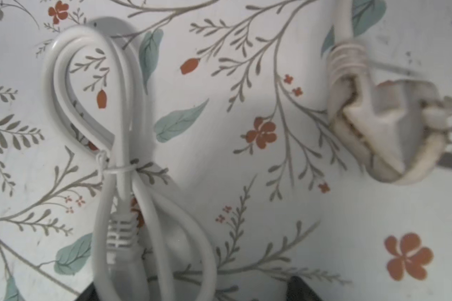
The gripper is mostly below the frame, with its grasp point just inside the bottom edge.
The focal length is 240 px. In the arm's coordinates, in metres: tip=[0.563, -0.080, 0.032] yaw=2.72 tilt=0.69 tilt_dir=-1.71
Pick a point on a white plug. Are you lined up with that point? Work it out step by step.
White plug: pixel (388, 126)
Where the gripper would land if lowered straight down: (199, 284)
Gap right in the picture ≈ 0.067 m
Gap up in the picture ≈ 0.054 m
Picture right, in the arm's axes = (cos(yaw), sin(yaw)) = (cos(2.72), sin(2.72)) = (-0.912, 0.409)
Picture up, in the arm's axes = (-sin(yaw), cos(yaw)) = (-0.409, -0.912)
Move = gap right × picture right + gap up × picture up = 0.067 × (-0.912, 0.409) + 0.054 × (-0.409, -0.912) = (-0.083, -0.022) m
New position = tip + move = (0.563, -0.080) + (-0.083, -0.022) = (0.480, -0.102) m
Length of the move = √((-0.083)² + (-0.022)²) = 0.086 m
Lined up (within 0.02 m)? 0.086 ≥ 0.02, so no
